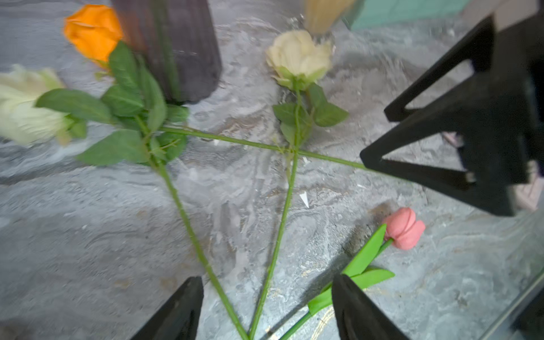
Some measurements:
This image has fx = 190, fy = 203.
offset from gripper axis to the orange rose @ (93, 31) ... Left 18.5 cm, up 12.4 cm.
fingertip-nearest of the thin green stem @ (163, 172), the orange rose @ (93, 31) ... The thin green stem.
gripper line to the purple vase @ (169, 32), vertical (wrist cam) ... Up 11.7 cm.
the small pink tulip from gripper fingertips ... 19.1 cm.
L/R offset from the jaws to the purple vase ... Left 8.9 cm.
